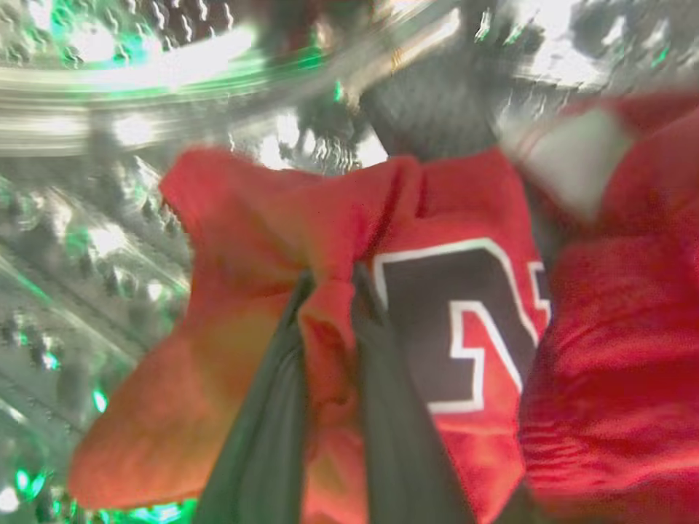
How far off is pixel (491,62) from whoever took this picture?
239 mm
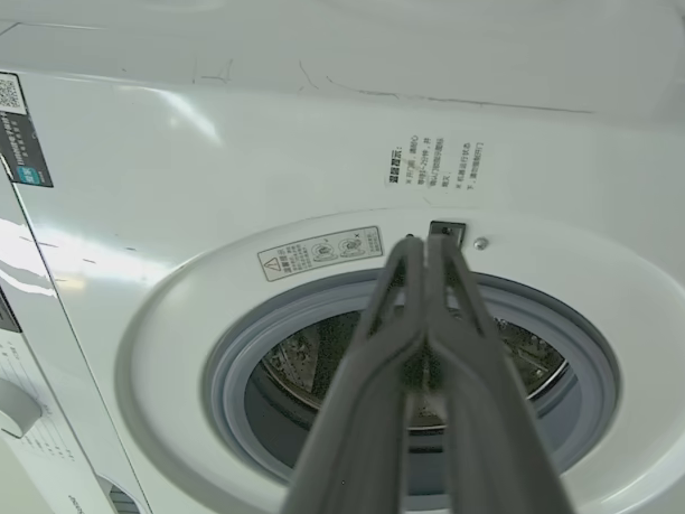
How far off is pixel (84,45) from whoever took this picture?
297 mm
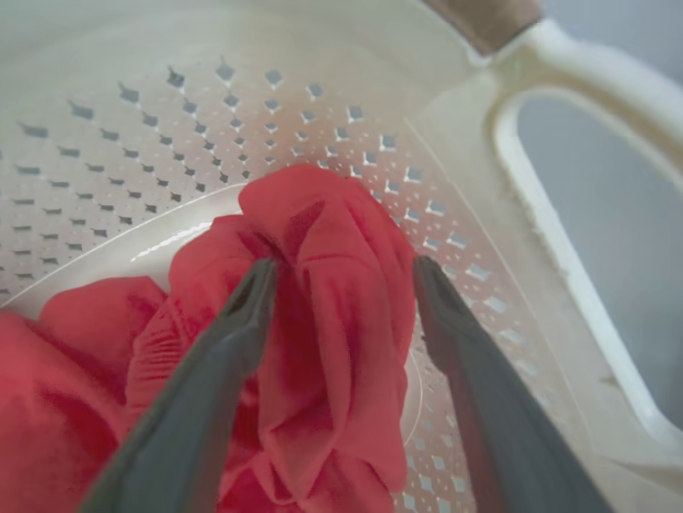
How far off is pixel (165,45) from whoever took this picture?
96 mm
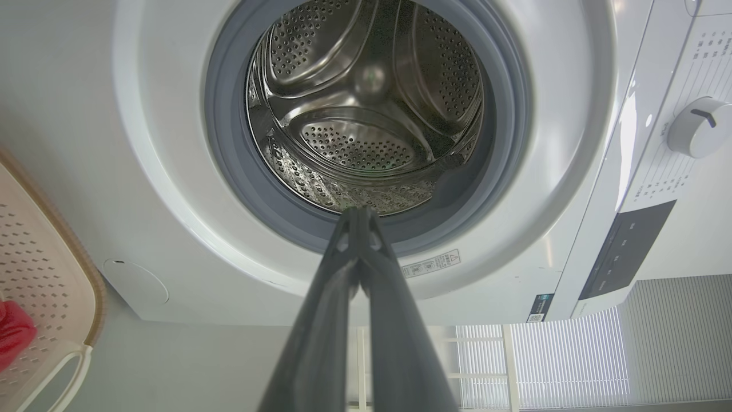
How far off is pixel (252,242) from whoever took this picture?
403 mm
